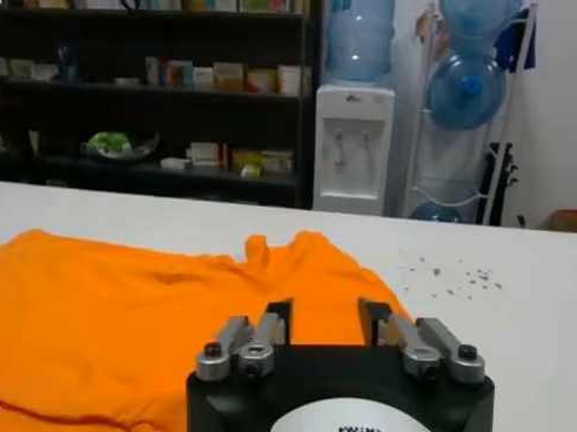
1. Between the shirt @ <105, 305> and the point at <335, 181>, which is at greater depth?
point at <335, 181>
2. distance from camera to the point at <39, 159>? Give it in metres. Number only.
2.004
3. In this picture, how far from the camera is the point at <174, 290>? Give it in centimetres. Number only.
43.3
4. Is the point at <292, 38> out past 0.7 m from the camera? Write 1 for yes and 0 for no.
1
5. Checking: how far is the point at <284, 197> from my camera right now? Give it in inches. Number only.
76.9
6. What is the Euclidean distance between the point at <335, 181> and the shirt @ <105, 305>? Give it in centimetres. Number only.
128.2
